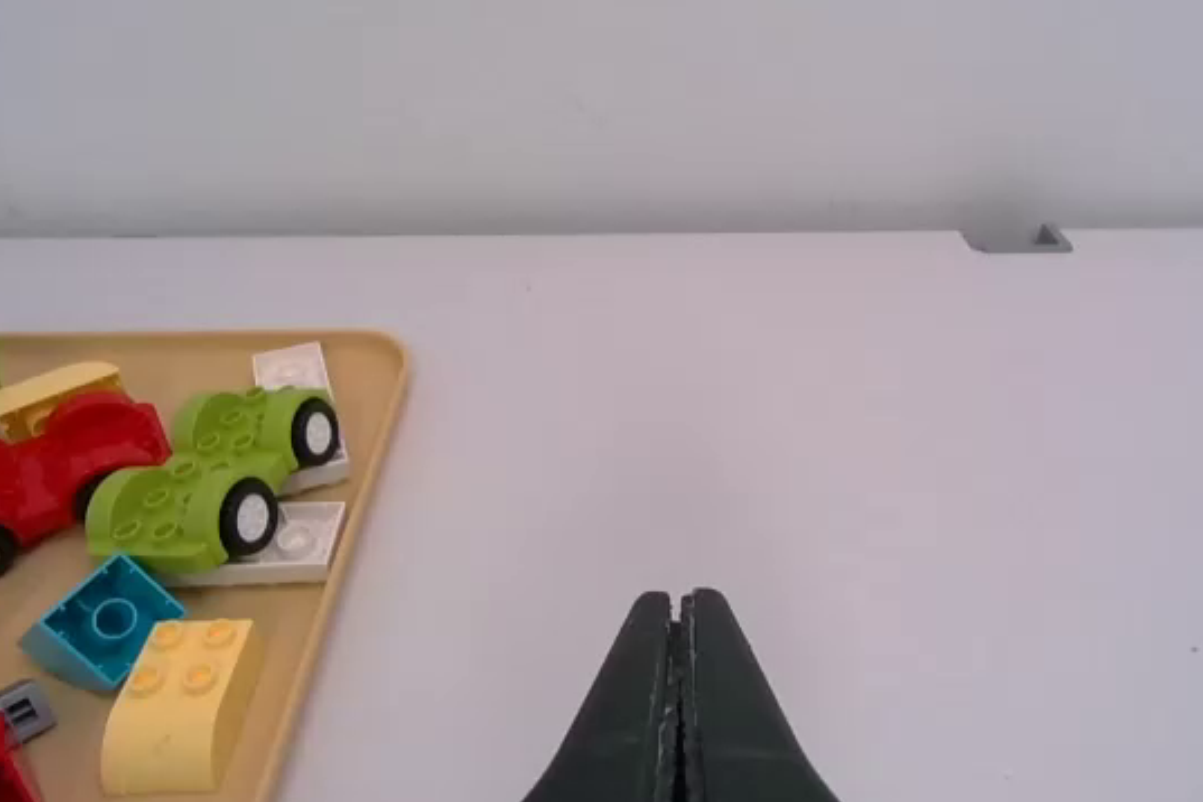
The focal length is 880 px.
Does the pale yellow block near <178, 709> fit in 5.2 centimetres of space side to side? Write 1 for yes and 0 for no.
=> 1
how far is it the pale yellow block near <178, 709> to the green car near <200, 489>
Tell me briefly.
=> Around 7.6 centimetres.
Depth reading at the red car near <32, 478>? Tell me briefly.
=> The red car near <32, 478> sits about 34.0 centimetres away.
